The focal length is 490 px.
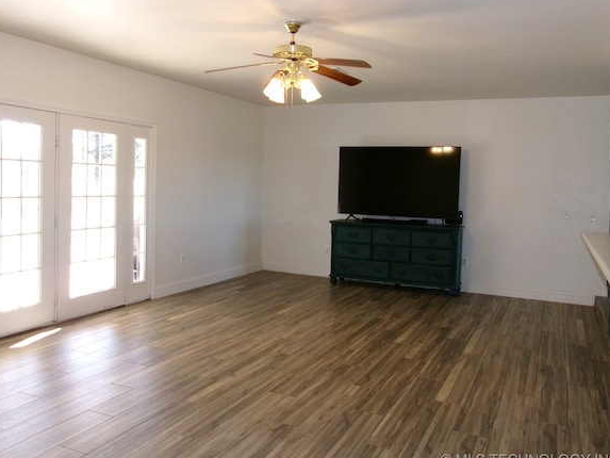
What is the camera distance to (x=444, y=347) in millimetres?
4197

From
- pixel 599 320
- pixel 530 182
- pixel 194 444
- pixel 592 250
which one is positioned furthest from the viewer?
pixel 530 182

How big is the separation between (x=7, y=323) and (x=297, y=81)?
317cm

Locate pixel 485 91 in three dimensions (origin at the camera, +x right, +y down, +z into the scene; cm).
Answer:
(211, -160, 562)

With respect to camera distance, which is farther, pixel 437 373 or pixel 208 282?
pixel 208 282

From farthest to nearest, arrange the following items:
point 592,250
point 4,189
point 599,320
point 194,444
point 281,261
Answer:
1. point 281,261
2. point 599,320
3. point 4,189
4. point 592,250
5. point 194,444

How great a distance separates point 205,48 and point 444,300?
390cm

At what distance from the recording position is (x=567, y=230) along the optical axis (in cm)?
587

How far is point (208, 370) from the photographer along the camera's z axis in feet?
11.8

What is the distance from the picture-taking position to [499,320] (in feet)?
16.7

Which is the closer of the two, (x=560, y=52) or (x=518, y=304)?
(x=560, y=52)

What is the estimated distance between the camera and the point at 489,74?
4.79 metres

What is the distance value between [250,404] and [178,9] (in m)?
2.60

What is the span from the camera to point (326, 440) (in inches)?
105

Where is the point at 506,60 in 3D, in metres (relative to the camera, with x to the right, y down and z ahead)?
(1.77, -1.49, 4.25)

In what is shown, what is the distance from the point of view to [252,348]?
13.4ft

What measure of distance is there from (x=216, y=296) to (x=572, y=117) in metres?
4.76

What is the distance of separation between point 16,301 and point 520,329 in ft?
15.2

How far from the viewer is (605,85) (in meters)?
5.04

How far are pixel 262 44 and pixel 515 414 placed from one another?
10.7 feet

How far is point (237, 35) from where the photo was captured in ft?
12.4

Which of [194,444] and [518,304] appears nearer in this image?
[194,444]

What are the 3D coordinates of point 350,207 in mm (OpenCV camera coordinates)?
(634, -302, 6754)
